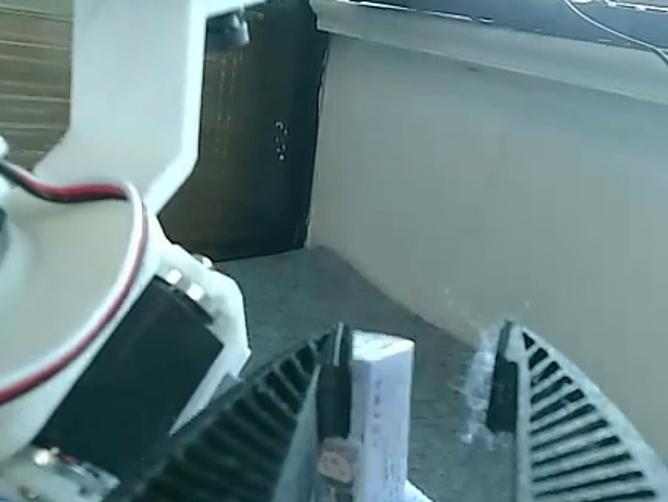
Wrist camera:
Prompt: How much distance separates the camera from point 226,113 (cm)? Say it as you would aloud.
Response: Seventy-four centimetres.

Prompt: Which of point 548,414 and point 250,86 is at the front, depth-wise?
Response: Point 548,414.

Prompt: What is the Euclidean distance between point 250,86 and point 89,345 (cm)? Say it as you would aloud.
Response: Sixty-five centimetres.

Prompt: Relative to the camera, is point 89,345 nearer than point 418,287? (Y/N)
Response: Y.

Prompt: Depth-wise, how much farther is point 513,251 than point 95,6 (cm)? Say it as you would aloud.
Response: Forty-three centimetres.

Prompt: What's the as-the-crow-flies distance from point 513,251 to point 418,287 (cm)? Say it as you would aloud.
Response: Twelve centimetres.

